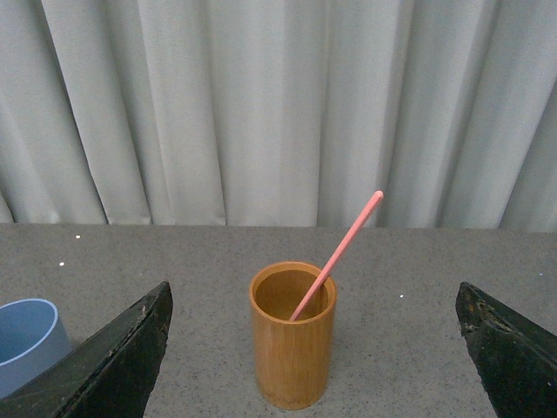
left or right: which way does the pink chopstick at 376,199 go to reach the blue cup at 28,359?

left

Is 22 centimeters of forward travel enough to carry the fingertips beyond the point where they line up with the blue cup at 28,359? Write 1 for yes and 0 for no.

1

The blue cup at 28,359 stays where it is. Does the pink chopstick at 376,199 need to move up or down in the image to get there?

down

do the fingertips overshoot the pink chopstick at 376,199 when the gripper goes 11 centimeters forward? Write 1 for yes and 0 for no.

0

